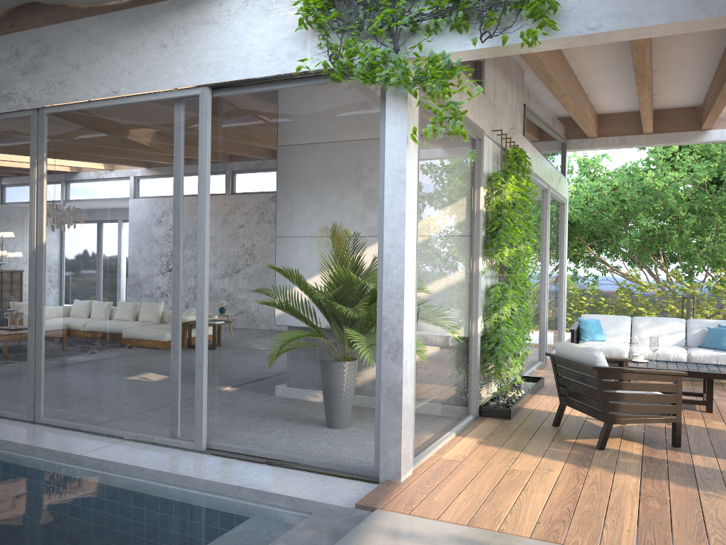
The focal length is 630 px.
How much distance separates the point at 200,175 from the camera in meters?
4.71

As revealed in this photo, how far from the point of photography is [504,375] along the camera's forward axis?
5930mm

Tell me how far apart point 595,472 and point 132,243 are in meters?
3.85

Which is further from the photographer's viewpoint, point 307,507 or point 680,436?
point 680,436

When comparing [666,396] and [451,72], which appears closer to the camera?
[451,72]

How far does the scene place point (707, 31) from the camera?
6142 millimetres

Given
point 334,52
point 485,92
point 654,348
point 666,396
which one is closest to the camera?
point 334,52

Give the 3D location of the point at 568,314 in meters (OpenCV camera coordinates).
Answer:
(4.98, 1.02, 15.20)

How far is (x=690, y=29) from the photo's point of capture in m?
3.45

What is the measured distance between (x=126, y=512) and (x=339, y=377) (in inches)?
60.6

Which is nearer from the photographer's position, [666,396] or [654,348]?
[666,396]

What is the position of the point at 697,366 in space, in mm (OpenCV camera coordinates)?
(3480, 976, 6532)

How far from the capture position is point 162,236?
487 cm

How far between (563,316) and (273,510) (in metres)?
8.50

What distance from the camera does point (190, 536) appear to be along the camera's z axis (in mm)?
3378

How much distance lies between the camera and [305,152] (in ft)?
14.5

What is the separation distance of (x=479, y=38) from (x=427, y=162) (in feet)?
3.27

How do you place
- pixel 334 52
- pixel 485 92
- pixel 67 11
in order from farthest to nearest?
pixel 485 92, pixel 67 11, pixel 334 52

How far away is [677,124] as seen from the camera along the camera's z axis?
10483 millimetres

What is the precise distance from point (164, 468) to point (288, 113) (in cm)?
262

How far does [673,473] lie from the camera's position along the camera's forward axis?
4297 millimetres

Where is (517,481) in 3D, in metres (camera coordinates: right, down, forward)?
(1.00, 1.36, 4.08)

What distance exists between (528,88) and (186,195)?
18.6 feet
